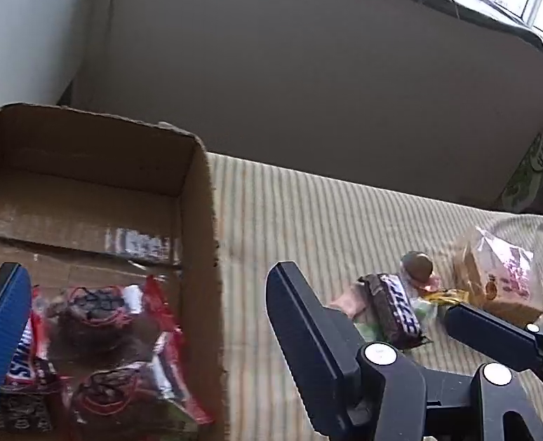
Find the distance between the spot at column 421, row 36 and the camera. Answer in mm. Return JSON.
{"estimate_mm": 760}

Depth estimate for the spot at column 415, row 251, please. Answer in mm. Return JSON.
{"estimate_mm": 416}

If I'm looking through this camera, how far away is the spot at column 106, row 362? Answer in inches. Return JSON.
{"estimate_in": 8.2}

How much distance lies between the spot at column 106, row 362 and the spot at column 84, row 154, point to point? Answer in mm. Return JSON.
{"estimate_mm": 170}

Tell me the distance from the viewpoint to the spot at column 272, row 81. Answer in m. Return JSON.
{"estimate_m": 0.793}

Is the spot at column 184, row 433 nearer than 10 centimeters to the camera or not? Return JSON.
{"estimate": false}

